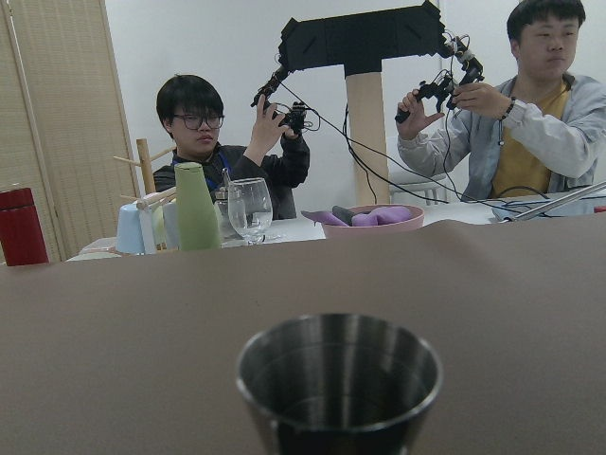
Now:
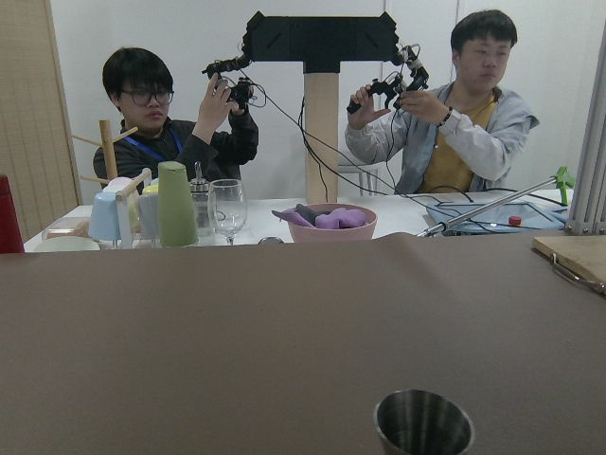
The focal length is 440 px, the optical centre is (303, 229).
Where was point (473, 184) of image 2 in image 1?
[552, 184]
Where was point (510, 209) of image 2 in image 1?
[595, 202]
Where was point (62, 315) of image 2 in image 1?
[44, 314]
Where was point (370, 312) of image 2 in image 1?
[391, 299]
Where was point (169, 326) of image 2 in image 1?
[147, 321]
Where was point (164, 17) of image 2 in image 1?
[220, 57]
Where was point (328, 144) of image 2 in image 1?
[375, 149]
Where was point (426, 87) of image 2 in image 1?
[482, 79]
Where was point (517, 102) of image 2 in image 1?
[595, 87]
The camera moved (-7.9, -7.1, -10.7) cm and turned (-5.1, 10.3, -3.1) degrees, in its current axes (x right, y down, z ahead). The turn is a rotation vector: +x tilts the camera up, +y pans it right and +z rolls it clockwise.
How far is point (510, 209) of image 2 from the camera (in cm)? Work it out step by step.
Same point in image 1: (595, 202)
Lens distortion: small
With the camera's turn undone = (595, 202) rotated by (5.1, -10.3, 3.1) degrees = (496, 179)
Shift in y = 179 - 209 = -30 px
Pixels from centre = 179 - 229 = -50 px
Depth = (focal length · move down - pixels from centre · move ahead) / shift = (440 · (-7.1) - (-50) · (-10.7)) / (-30) = (-3124 - 535) / (-30) = -3659 / (-30) = 122.0 cm
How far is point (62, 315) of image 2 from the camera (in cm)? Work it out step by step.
Same point in image 1: (44, 314)
Lens distortion: small
With the camera's turn undone = (44, 314) rotated by (5.1, -10.3, 3.1) degrees = (-76, 265)
Shift in x = -76 - 62 = -138 px
Pixels from centre = -76 - 303 = -379 px
Depth = (focal length · move right - pixels from centre · move ahead) / shift = (440 · (-7.9) - (-379) · (-10.7)) / (-138) = (-3476 - 4055.3) / (-138) = -7531.3 / (-138) = 54.6 cm
